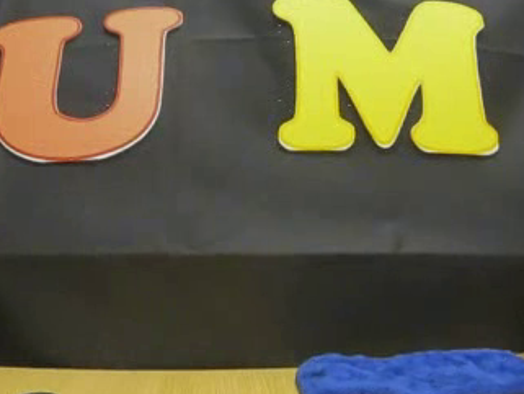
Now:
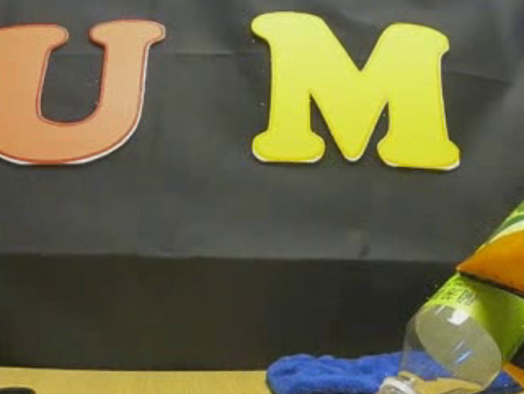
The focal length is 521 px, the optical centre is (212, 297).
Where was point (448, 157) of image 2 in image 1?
[486, 142]
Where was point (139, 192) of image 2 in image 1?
[163, 187]
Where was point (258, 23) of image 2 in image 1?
[280, 5]
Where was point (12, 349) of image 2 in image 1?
[42, 350]
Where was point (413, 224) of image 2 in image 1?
[451, 214]
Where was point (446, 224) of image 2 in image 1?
[486, 213]
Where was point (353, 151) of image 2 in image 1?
[385, 137]
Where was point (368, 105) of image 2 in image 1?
[399, 88]
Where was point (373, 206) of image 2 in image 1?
[408, 196]
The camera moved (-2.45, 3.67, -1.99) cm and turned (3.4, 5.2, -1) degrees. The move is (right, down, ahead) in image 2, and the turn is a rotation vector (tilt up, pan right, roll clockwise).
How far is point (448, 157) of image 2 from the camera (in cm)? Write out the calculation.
Same point in image 1: (486, 142)
Lens distortion: too large to triangulate
Depth ~ 73.3 cm
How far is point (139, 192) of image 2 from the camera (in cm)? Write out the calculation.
Same point in image 1: (163, 187)
Lens distortion: too large to triangulate
Depth ~ 72.2 cm
